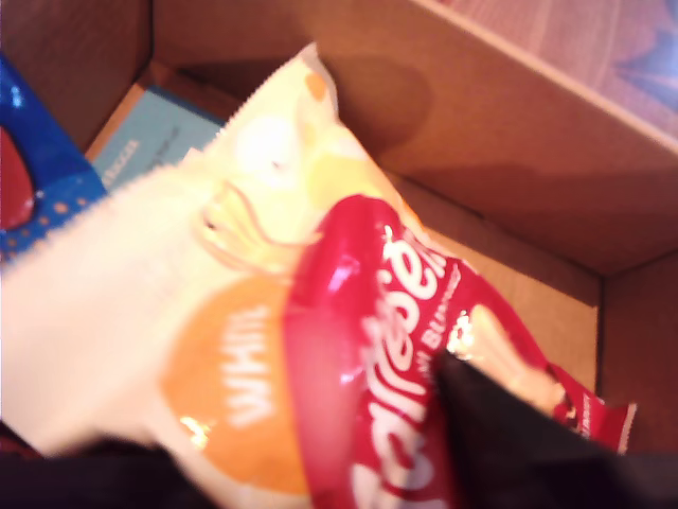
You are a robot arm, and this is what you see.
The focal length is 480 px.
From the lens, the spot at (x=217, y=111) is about 17 cm away.
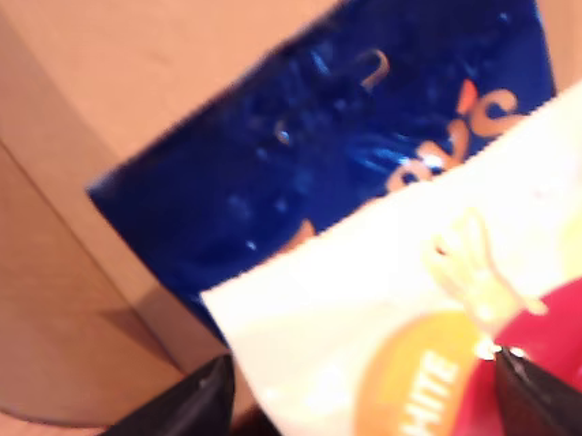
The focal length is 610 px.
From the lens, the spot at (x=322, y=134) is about 13 cm away.
